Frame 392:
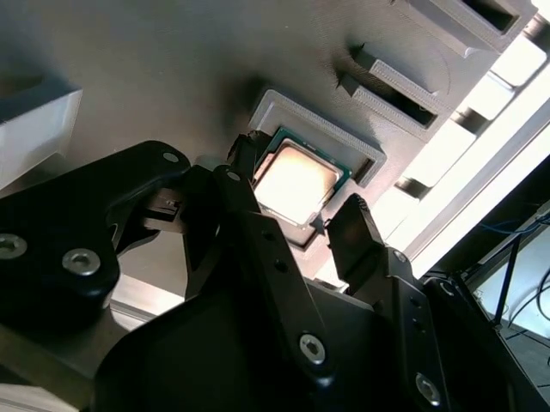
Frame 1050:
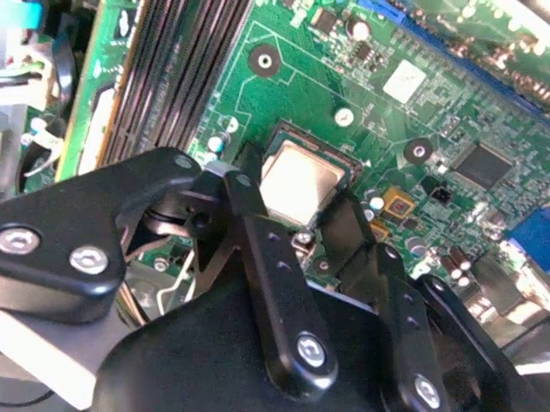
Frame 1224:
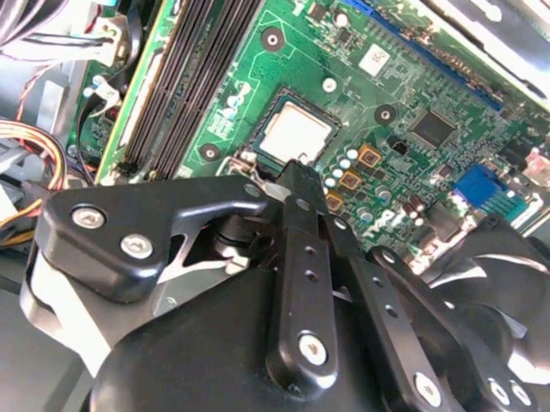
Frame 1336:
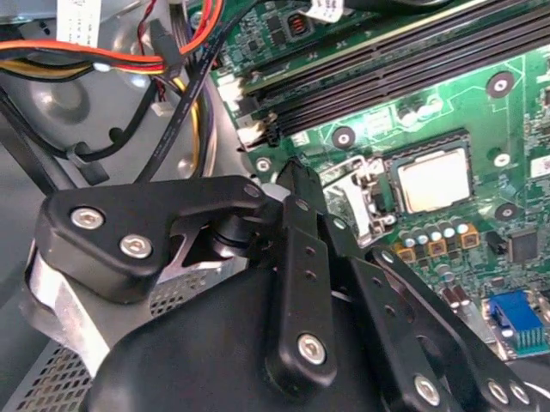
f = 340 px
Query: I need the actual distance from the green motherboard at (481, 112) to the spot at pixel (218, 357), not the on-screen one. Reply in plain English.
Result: Best guess: 17.0 centimeters.
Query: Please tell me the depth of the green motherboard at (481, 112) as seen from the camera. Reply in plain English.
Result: 16.6 centimeters.
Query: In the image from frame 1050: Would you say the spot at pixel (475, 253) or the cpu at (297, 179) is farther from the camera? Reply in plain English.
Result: The spot at pixel (475, 253).
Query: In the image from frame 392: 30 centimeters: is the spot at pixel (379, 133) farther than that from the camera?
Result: no
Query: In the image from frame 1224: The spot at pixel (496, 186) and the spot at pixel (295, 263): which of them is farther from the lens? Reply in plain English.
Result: I'd go with the spot at pixel (496, 186).
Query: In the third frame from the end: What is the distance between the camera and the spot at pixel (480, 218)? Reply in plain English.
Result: Depth: 16.4 centimeters.
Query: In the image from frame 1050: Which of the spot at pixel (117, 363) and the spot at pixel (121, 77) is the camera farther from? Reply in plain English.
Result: The spot at pixel (121, 77) is further away.
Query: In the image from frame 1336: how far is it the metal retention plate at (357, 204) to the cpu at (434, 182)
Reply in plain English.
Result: Around 4.2 centimeters.
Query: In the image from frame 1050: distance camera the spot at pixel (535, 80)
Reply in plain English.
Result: I'd say 8.8 centimeters.
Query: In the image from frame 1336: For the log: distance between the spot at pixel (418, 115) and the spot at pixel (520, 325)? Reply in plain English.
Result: It's about 15.3 centimeters.
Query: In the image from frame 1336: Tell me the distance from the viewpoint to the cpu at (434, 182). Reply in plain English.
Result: Depth: 17.9 centimeters.
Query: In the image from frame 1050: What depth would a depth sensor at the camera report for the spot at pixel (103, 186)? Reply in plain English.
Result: About 7.9 centimeters from the camera.
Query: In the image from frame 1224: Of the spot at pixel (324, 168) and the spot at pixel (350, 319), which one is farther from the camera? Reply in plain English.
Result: The spot at pixel (324, 168) is farther.
